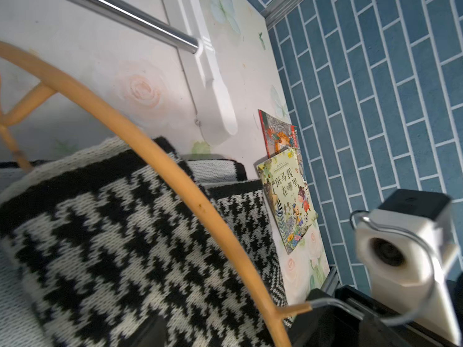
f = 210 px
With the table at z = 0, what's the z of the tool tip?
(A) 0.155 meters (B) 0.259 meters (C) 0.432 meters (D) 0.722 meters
A
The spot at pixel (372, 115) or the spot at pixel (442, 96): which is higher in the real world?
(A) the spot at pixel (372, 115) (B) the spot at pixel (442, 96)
B
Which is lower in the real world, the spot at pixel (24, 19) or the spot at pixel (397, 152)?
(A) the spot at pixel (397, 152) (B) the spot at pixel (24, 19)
B
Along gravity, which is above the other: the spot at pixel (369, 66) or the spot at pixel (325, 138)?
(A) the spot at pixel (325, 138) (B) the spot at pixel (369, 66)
B
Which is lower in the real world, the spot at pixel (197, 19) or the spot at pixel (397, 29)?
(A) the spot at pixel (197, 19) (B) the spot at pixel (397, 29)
A
